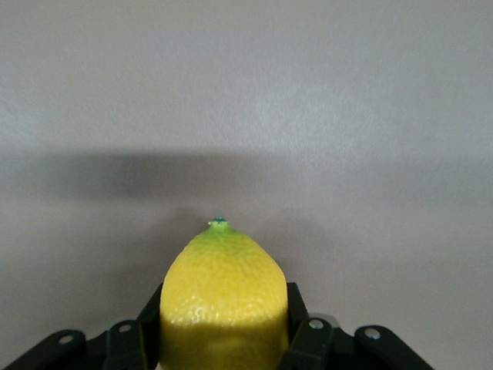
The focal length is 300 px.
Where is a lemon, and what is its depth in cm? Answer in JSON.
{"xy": [223, 306], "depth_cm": 11.1}
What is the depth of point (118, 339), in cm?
10.6
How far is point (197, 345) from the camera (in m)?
0.107
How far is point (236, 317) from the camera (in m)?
0.110
